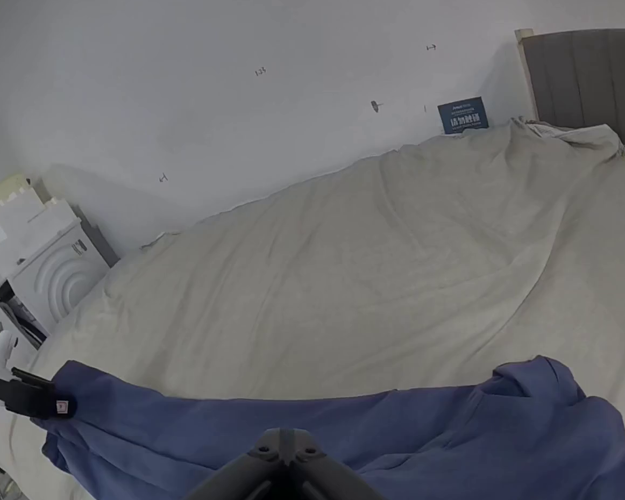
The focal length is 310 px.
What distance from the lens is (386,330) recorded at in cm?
35.2

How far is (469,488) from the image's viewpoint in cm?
14.6

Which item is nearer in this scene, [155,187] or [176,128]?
[176,128]

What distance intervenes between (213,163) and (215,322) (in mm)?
936

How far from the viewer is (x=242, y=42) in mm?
980

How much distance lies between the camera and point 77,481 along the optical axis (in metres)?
0.277

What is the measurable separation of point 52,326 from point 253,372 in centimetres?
133.9

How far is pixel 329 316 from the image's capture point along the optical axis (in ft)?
1.358

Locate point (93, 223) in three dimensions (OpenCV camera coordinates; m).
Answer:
(-1.296, -0.208, 1.526)

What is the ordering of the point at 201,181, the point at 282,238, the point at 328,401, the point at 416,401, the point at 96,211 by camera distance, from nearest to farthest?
the point at 416,401, the point at 328,401, the point at 282,238, the point at 201,181, the point at 96,211

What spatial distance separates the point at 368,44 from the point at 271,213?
27.83 inches

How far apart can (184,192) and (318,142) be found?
662 mm

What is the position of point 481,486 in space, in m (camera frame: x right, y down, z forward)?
(0.121, 0.154, 0.145)

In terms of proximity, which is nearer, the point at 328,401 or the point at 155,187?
the point at 328,401

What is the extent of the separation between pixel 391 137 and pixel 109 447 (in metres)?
1.193

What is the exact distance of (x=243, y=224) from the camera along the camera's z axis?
94.9cm

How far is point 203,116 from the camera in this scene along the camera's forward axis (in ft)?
3.773

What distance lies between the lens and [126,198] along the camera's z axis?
140.6cm

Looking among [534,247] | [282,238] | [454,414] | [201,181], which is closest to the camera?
[454,414]

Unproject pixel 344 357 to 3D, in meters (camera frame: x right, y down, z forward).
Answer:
(0.039, 0.125, 0.342)

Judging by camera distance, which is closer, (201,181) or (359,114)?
(359,114)

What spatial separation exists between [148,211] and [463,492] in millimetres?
1637

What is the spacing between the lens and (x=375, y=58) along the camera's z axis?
96.1cm
